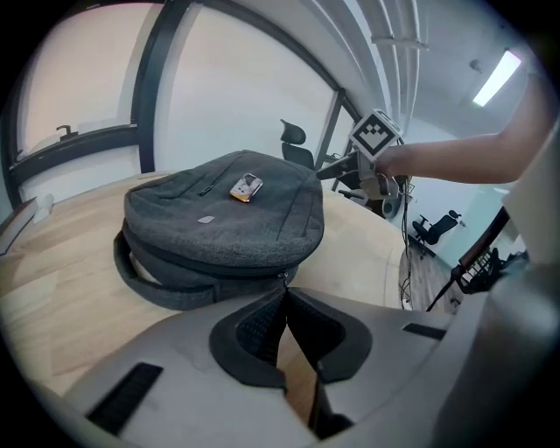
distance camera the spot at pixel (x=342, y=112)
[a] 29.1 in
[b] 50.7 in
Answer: [b]
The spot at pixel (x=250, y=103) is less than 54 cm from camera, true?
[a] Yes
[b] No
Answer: [b]
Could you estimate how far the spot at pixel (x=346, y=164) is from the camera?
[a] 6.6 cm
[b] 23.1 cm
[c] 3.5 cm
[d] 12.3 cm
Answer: [b]
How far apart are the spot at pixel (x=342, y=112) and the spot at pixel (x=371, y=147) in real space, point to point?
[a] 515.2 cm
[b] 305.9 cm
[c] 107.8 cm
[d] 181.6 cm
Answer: [d]
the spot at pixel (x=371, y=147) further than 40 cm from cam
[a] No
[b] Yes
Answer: [a]
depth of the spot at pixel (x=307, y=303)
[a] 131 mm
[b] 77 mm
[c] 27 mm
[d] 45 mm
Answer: [b]
